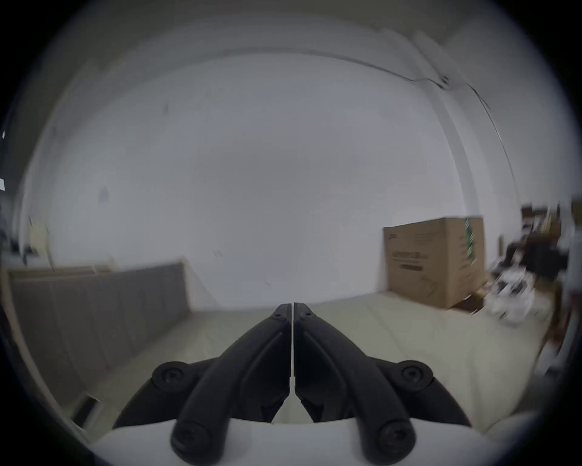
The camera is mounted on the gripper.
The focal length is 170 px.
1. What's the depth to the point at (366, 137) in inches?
roughly 49.7 inches
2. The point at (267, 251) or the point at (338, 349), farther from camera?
the point at (267, 251)
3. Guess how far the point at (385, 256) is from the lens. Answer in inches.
roughly 47.3 inches
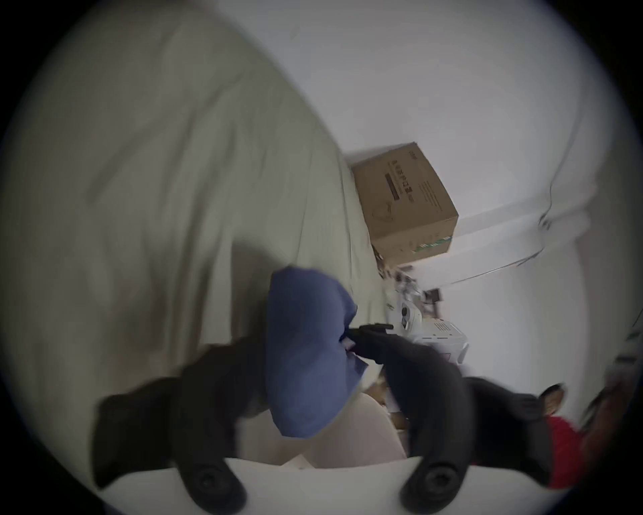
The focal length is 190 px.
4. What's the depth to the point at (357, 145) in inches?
roughly 41.4 inches
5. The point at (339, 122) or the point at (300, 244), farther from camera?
the point at (339, 122)
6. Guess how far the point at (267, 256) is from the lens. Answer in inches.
roughly 7.9 inches
